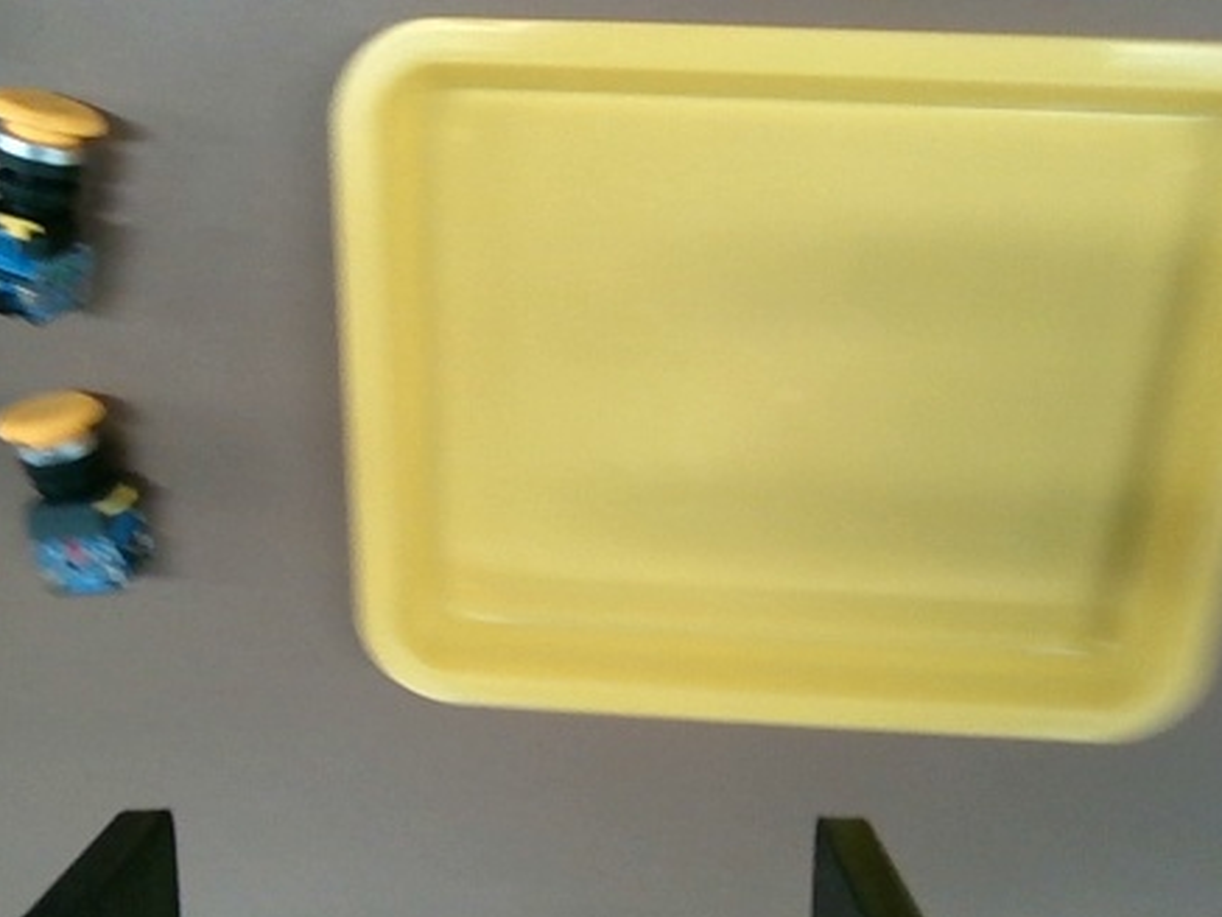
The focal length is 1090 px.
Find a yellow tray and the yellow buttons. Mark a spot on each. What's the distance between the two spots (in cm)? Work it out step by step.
Yellow tray: pixel (840, 376), depth ≈ 41.4 cm
Yellow buttons: pixel (32, 194), depth ≈ 38.2 cm
Offset in the image plane ≈ 30.1 cm
Depth offset = 41.4 - 38.2 = 3.2 cm
Total distance = sqrt(offset in the image plane^2 + depth offset^2) = sqrt(30.1^2 + 3.2^2) = 30.3 cm
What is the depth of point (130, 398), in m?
0.440
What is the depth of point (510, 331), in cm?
41.7
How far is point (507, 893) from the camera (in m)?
0.519
